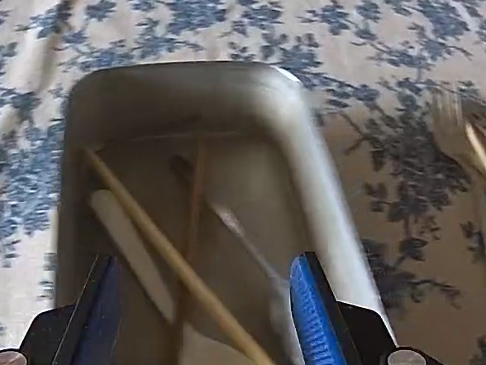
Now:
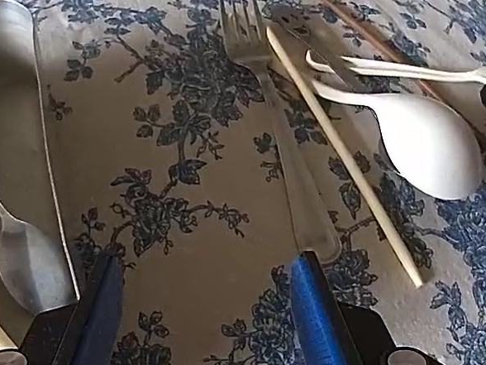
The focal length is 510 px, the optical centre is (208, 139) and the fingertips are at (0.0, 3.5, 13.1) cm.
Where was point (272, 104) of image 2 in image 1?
[474, 196]
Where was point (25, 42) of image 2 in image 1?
[281, 108]
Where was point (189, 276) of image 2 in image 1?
[419, 339]
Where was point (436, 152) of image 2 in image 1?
out of view
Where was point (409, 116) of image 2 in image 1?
out of view
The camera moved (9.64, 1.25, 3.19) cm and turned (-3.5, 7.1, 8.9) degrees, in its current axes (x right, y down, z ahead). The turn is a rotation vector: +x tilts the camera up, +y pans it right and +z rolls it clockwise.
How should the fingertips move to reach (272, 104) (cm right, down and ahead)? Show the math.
Same point in image 1: (474, 196)
Lens distortion: too large to triangulate
Depth by eye ≈ 27.4 cm
Right of the camera = (x − centre x) × depth ÷ focal length = (272 − 208) × 27.4 ÷ 510 = 3.4 cm
Down from the camera = (y − centre y) × depth ÷ focal length = (104 − 139) × 27.4 ÷ 510 = -1.9 cm
From the fingertips = (right, down, depth) − fingertips = (3.4, -1.9, 27.4) − (0.0, 3.5, 13.1) = (3.4, -5.4, 14.3) cm
Would closing now pinch that exact spot? no
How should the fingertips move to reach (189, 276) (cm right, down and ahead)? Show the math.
Same point in image 1: (419, 339)
Lens distortion: too large to triangulate
Depth by eye ≈ 20.7 cm
Right of the camera = (x − centre x) × depth ÷ focal length = (189 − 208) × 20.7 ÷ 510 = -0.8 cm
Down from the camera = (y − centre y) × depth ÷ focal length = (276 − 139) × 20.7 ÷ 510 = 5.6 cm
From the fingertips = (right, down, depth) − fingertips = (-0.8, 5.6, 20.7) − (0.0, 3.5, 13.1) = (-0.8, 2.1, 7.6) cm
Would closing now pinch that exact spot? no
